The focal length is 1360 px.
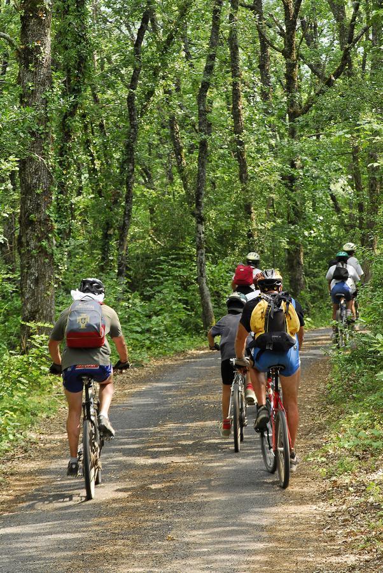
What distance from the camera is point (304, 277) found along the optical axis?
5237cm

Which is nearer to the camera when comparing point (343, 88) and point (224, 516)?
point (224, 516)

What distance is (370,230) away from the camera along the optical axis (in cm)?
2616

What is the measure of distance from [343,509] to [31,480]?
15.4 feet

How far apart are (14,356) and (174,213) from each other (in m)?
25.8

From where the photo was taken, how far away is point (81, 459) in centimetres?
1425

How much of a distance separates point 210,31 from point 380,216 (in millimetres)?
17111

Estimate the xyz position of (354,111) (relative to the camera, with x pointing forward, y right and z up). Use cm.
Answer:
(2964, 354, 381)

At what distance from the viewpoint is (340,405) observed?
66.1ft

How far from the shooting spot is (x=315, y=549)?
10703 millimetres

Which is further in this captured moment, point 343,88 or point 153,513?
point 343,88

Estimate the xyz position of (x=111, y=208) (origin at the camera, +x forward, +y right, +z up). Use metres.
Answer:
(41.72, -2.44, 2.39)

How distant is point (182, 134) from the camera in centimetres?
5106

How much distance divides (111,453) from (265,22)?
33953 mm

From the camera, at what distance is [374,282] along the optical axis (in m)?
23.3

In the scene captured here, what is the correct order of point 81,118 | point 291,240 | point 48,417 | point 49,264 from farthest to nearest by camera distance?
point 291,240 > point 81,118 > point 49,264 > point 48,417

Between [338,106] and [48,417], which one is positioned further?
[338,106]

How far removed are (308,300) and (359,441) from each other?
35460mm

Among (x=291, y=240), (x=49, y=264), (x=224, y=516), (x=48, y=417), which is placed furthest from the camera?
(x=291, y=240)

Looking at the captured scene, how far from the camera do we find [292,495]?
1336cm

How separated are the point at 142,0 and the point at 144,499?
2516cm

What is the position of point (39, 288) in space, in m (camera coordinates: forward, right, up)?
(26.98, -3.02, -0.04)

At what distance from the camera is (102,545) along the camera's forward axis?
11.3m
